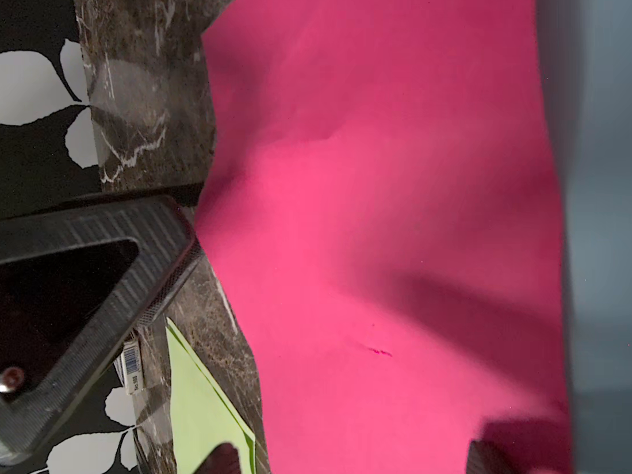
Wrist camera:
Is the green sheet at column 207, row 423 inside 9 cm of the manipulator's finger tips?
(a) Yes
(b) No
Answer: (b)
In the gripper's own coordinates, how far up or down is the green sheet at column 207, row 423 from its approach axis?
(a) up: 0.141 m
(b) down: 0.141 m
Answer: (b)
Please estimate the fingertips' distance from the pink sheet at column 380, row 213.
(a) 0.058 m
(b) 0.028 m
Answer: (a)
